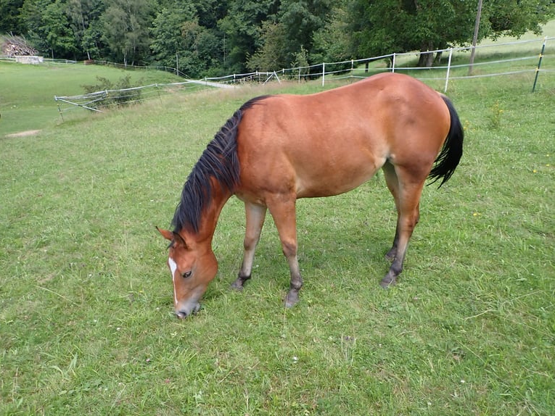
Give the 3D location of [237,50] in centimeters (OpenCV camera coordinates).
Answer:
(-542, -2144, 4462)

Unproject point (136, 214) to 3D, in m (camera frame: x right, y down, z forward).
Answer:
(-2.23, 0.11, 5.21)

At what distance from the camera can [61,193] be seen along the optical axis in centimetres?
628

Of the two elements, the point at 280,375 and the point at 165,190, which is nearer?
the point at 280,375

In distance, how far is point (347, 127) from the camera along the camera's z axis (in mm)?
2975

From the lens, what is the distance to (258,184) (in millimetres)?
2894

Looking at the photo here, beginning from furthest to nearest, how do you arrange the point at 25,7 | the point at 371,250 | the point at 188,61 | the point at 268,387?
the point at 25,7, the point at 188,61, the point at 371,250, the point at 268,387

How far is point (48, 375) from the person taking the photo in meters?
2.58

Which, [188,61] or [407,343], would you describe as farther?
[188,61]

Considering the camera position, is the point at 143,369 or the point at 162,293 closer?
the point at 143,369

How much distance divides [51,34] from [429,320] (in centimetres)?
7548

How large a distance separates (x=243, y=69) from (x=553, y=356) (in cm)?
4847

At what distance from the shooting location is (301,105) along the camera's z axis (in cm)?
306

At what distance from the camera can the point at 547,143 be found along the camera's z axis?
5869 millimetres

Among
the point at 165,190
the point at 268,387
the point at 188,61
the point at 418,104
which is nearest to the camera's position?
the point at 268,387

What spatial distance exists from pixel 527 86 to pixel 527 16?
1501 cm

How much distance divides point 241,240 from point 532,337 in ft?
10.2

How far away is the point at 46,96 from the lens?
25697 millimetres

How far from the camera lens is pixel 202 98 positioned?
15917 mm

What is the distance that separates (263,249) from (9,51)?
7503cm

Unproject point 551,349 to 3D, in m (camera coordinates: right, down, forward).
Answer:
(1.98, 1.02, 2.37)

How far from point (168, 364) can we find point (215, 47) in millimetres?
56430

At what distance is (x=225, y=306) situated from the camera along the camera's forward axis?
10.3 feet
